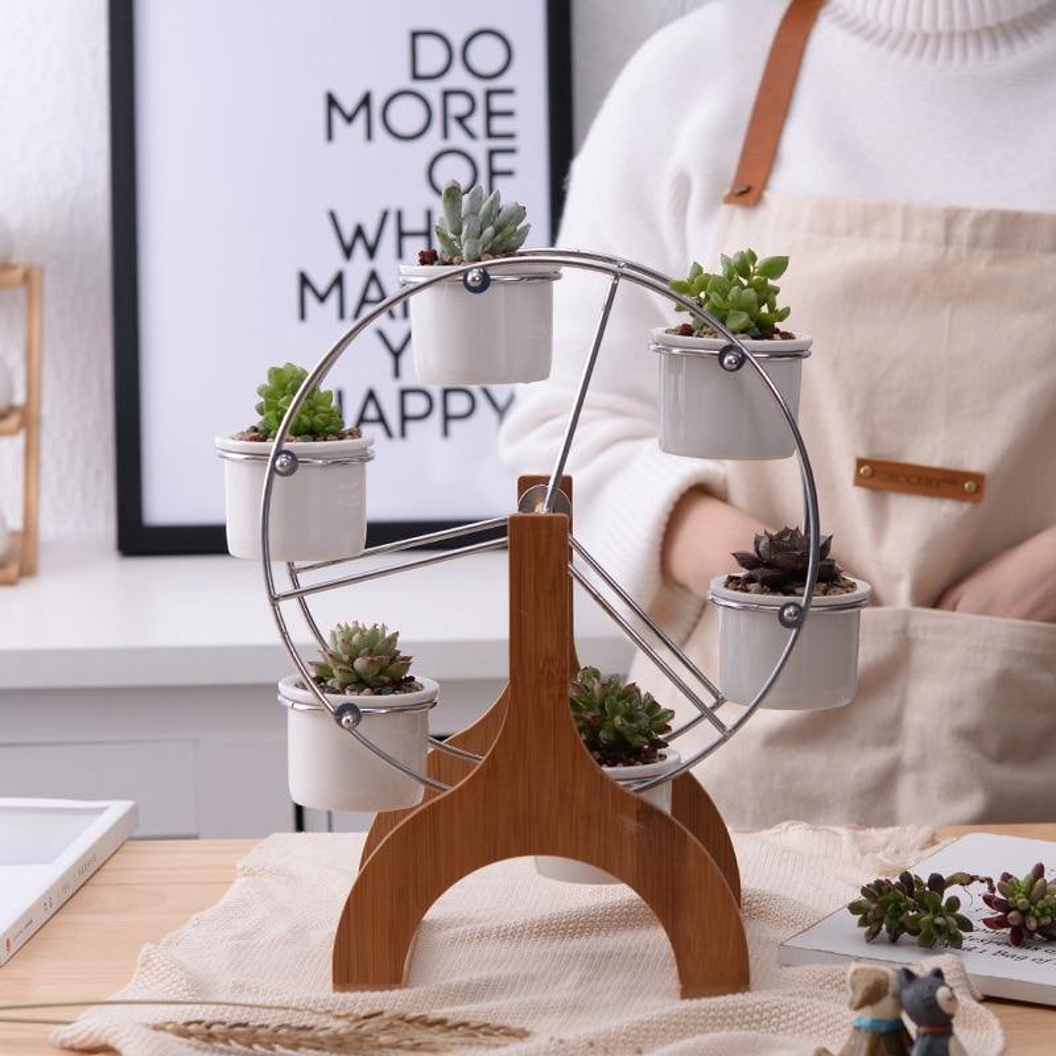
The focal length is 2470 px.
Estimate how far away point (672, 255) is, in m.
1.65
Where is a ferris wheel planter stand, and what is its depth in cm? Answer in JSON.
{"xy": [533, 704], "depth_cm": 107.1}
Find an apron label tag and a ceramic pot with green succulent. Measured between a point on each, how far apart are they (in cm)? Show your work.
Apron label tag: pixel (919, 479), depth ≈ 151.6 cm
Ceramic pot with green succulent: pixel (615, 750), depth ≈ 110.3 cm
Gap across the image ≈ 23.9 cm
Depth gap = 151.6 - 110.3 = 41.3 cm
Straight-line distance = √(gap across the image² + depth gap²) = √(23.9² + 41.3²) = 47.7 cm
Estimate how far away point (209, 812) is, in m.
1.77
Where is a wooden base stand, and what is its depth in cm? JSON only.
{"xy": [543, 807], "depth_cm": 107.3}
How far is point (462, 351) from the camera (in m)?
1.07
